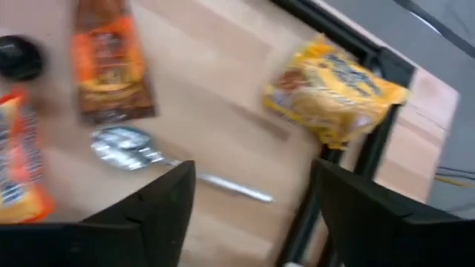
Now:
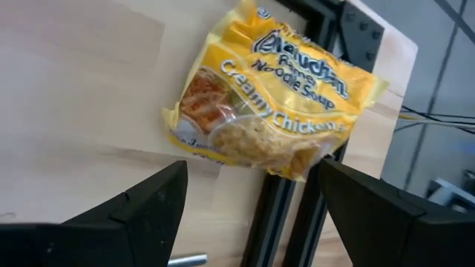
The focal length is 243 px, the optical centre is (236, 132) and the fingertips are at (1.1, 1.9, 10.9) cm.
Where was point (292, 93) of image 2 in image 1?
[341, 82]
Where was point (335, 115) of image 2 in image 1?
[369, 100]
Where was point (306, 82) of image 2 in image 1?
[351, 80]
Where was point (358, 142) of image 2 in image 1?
[401, 155]
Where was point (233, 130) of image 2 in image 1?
[303, 94]
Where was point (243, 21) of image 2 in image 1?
[316, 45]
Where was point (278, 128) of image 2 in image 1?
[330, 97]
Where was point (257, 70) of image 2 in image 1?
[320, 67]
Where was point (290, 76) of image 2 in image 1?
[340, 73]
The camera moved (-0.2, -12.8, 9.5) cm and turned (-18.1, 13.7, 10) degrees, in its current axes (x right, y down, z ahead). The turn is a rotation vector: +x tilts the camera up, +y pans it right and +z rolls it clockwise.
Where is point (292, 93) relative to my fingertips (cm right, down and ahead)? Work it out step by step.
Match in image 1: (341, 82)
Lens distortion: small
Corrected for the turn = (341, 82) rotated by (18.1, -13.7, -10) degrees = (269, -14)
Parallax in y = -14 − 93 = -107 px
Pixels from centre = -14 − 132 = -146 px
Depth = (focal length × move down − pixels from centre × move ahead) / parallax = (243 × (-12.8) − (-146) × 9.5) / (-107) = (-3110.4 − (-1387)) / (-107) = -1723.4 / (-107) = 16.1 cm
Right of the camera = (x − centre x) × depth / focal length = (292 − 236) × 16.1 / 243 = 3.7 cm
Down from the camera = (y − centre y) × depth / focal length = (93 − 132) × 16.1 / 243 = -2.6 cm
Offset = (right, down, depth) − fingertips = (3.7, -2.6, 16.1) − (1.1, 1.9, 10.9) = (2.6, -4.5, 5.2) cm
Between the fingers? no
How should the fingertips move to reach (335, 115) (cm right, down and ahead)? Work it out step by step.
Match in image 1: (369, 100)
Lens distortion: small
Corrected for the turn = (369, 100) rotated by (18.1, -13.7, -10) degrees = (297, 4)
Parallax in y = 4 − 115 = -111 px
Pixels from centre = 4 − 132 = -128 px
Depth = (focal length × move down − pixels from centre × move ahead) / parallax = (243 × (-12.8) − (-128) × 9.5) / (-111) = (-3110.4 − (-1216)) / (-111) = -1894.4 / (-111) = 17.1 cm
Right of the camera = (x − centre x) × depth / focal length = (335 − 236) × 17.1 / 243 = 7.0 cm
Down from the camera = (y − centre y) × depth / focal length = (115 − 132) × 17.1 / 243 = -1.2 cm
Offset = (right, down, depth) − fingertips = (7.0, -1.2, 17.1) − (1.1, 1.9, 10.9) = (5.9, -3.1, 6.2) cm
Between the fingers? no
